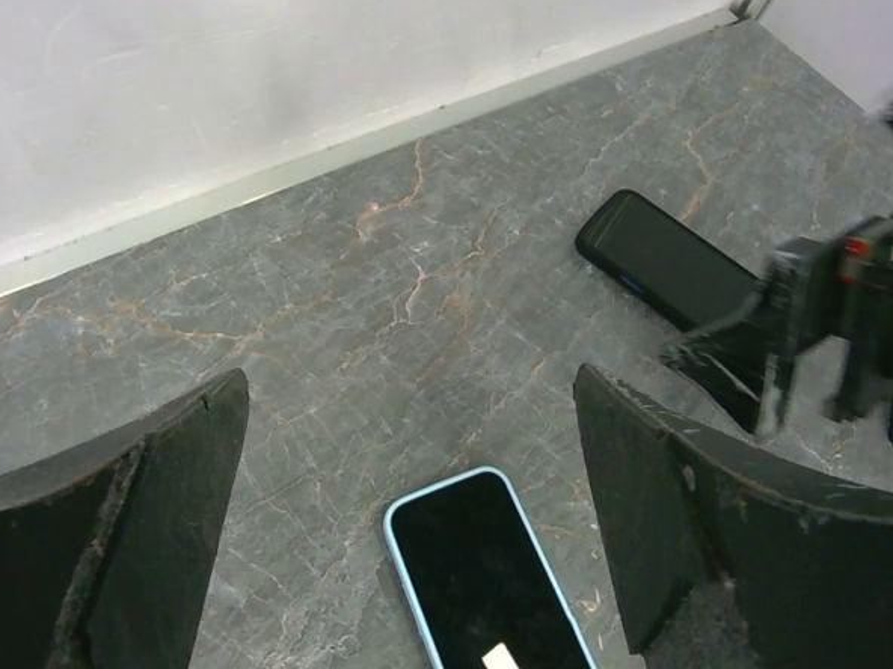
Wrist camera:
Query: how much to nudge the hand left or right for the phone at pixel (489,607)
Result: right 3.8 cm
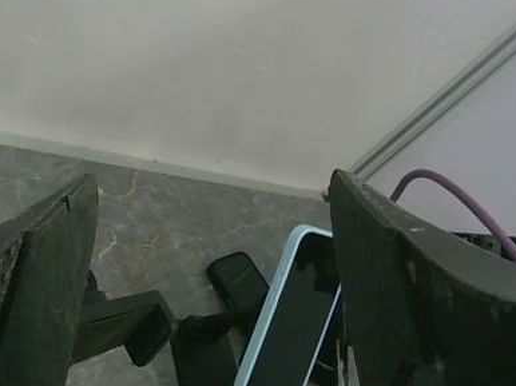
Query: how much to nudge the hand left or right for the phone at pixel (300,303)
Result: right 6.7 cm
